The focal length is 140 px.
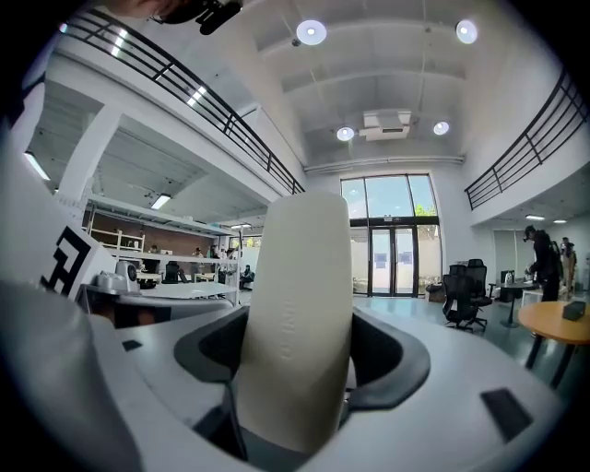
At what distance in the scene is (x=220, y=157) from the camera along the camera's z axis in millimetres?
1734

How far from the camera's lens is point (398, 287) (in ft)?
13.437

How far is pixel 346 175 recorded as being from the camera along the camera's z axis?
519.6 centimetres

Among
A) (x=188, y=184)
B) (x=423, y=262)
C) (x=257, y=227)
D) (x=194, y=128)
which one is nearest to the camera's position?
(x=194, y=128)

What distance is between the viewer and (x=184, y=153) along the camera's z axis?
1.365m

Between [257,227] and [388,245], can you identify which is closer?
[388,245]

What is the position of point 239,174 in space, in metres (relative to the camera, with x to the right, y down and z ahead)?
(-0.971, -1.053, 2.075)

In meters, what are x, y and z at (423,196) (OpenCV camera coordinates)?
(4.720, -1.570, 4.061)

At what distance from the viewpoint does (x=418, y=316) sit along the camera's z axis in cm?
237.1

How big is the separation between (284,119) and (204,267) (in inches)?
290.88

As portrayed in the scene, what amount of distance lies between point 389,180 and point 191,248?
9528 mm

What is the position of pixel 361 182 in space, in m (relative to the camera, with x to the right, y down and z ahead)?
(2.592, -2.260, 5.149)

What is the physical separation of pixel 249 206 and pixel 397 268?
17.415ft

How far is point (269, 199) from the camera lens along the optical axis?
2.823m

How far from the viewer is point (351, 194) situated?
5.251 metres

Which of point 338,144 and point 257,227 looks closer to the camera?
point 338,144

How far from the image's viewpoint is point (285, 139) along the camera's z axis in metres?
4.155

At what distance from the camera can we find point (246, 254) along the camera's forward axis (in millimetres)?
6645

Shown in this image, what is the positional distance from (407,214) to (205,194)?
641.7cm

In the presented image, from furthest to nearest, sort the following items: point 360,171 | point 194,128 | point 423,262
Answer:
point 360,171
point 423,262
point 194,128

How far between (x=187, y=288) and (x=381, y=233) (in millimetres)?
5530

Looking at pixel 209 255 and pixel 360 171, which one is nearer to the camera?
pixel 209 255

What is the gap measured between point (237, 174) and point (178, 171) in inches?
50.11
